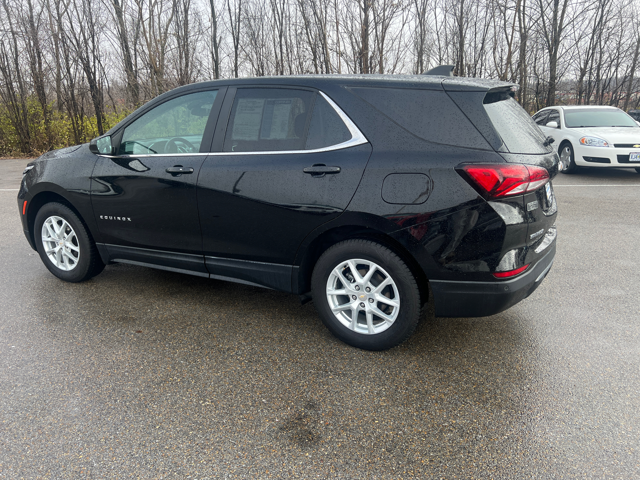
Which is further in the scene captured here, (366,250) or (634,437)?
(366,250)

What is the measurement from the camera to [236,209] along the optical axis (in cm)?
349

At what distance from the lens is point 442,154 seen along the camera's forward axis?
2.87 meters

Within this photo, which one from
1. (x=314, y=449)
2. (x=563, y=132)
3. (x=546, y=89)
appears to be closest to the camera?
(x=314, y=449)

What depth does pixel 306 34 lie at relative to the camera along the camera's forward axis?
18138mm

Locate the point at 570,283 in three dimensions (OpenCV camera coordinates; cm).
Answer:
(223, 38, 442)

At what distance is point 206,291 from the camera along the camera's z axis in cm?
439

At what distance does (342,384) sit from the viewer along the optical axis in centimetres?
287

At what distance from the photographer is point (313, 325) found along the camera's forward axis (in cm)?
367

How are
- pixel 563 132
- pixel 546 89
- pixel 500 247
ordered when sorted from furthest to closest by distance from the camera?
pixel 546 89, pixel 563 132, pixel 500 247

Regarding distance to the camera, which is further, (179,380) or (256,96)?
(256,96)

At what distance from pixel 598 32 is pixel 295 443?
21.6 metres

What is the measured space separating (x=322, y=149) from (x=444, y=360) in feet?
5.07

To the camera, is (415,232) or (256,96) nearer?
(415,232)

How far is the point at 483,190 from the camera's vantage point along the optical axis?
9.06ft

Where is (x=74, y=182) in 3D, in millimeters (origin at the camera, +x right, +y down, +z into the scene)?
(-2117, -496, 4294)

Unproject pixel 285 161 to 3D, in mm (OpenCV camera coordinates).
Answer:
(-226, -517, 3270)

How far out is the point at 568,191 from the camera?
9.33 metres

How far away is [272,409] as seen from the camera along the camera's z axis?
104 inches

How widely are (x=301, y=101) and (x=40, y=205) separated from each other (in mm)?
2878

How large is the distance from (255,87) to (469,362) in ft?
7.77

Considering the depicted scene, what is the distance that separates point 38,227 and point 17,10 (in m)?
15.0

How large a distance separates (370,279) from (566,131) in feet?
33.7
